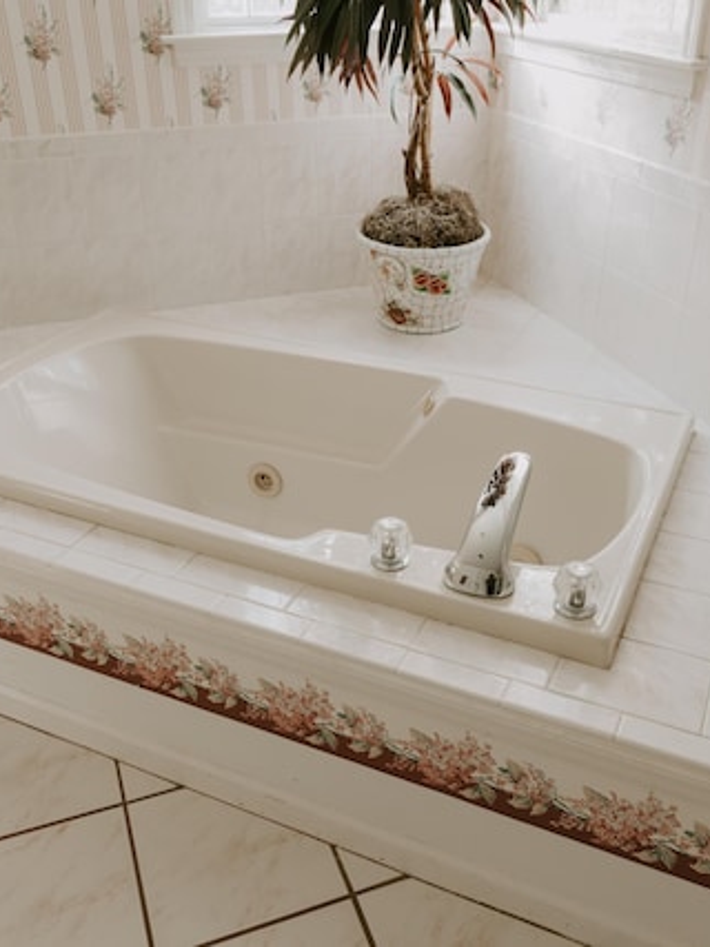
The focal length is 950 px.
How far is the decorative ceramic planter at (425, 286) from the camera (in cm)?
230.9
